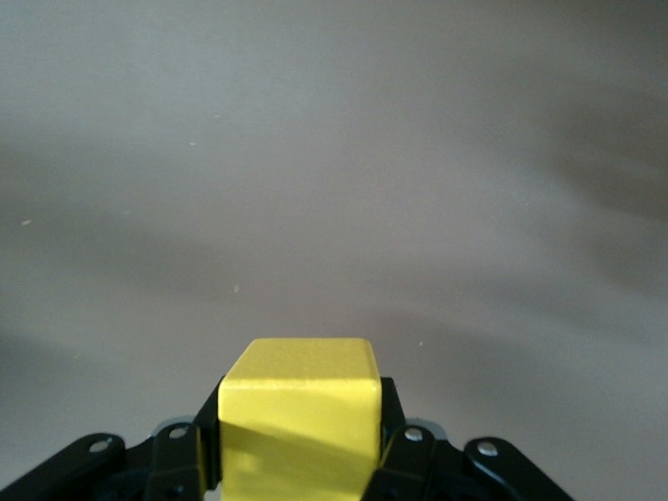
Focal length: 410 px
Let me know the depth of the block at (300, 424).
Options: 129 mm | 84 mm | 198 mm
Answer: 129 mm
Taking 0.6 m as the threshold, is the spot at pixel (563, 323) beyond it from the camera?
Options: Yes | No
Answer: No
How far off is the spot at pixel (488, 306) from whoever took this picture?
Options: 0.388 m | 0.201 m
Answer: 0.388 m
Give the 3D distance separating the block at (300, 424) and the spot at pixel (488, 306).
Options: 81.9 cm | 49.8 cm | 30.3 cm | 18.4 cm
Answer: 30.3 cm
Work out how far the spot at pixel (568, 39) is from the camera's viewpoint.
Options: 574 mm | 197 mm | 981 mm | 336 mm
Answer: 336 mm
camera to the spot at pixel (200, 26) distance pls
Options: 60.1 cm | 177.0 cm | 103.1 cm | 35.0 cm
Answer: 35.0 cm
